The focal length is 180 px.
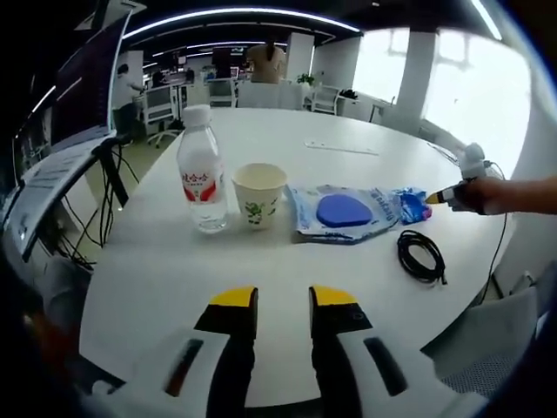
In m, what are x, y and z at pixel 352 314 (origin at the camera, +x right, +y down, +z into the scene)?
(0.036, 0.056, 0.079)

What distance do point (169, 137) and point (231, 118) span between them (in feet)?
8.683

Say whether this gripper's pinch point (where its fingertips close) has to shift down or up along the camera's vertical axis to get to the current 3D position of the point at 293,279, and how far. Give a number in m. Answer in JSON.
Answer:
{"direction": "down", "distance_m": 0.041}

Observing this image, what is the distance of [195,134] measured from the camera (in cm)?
17.3

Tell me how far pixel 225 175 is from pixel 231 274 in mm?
235

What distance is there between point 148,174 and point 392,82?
403.3 centimetres

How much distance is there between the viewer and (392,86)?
2.555m

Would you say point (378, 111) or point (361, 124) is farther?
point (378, 111)

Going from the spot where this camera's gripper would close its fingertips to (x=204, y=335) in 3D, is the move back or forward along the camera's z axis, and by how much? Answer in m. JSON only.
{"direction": "back", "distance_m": 0.066}

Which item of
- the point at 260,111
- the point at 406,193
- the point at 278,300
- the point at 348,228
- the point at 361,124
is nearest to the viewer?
the point at 278,300

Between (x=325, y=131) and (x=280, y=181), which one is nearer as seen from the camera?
(x=280, y=181)

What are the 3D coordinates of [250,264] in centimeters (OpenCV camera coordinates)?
(-4.4, 7.4, 23.0)

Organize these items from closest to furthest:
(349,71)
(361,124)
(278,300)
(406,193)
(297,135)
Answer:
(278,300) → (406,193) → (297,135) → (361,124) → (349,71)

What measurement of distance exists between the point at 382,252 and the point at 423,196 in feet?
0.722

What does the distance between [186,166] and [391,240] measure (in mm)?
335

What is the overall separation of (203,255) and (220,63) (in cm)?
348.4

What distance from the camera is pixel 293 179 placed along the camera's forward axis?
15.56 inches

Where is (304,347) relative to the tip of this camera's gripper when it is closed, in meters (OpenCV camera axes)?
(0.024, 0.098, 0.030)

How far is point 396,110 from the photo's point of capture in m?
2.452

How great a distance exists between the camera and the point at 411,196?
1.153ft

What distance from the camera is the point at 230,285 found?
20.3cm

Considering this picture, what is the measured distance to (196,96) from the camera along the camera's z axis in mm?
3982

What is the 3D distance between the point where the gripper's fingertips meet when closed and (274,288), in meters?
0.096

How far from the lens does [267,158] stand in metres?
0.465

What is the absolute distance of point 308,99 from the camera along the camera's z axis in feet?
9.436

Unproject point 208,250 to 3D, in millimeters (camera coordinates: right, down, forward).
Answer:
(-105, 59, 236)

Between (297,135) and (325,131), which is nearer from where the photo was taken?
(297,135)
